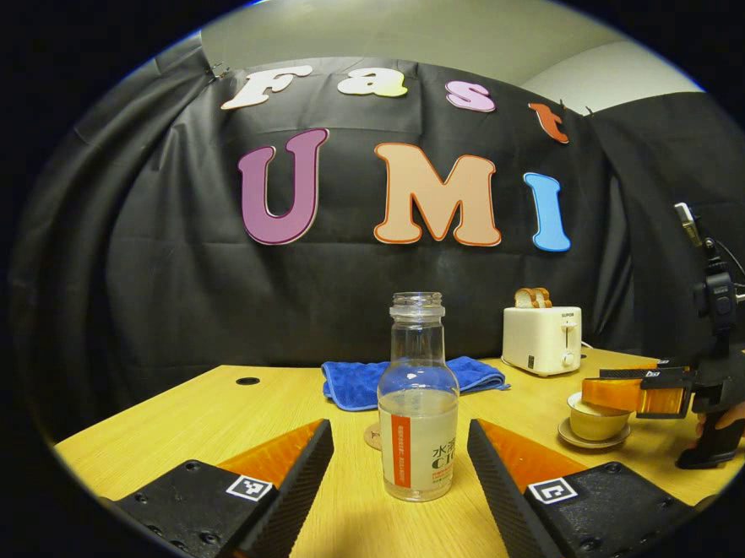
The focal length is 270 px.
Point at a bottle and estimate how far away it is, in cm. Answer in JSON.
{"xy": [418, 404], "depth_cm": 16.2}
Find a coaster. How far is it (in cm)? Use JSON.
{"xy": [372, 436], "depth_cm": 28.5}
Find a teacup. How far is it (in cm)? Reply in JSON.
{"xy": [596, 420], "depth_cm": 19.2}
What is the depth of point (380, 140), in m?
0.578
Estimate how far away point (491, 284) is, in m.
0.665
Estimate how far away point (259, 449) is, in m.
0.098
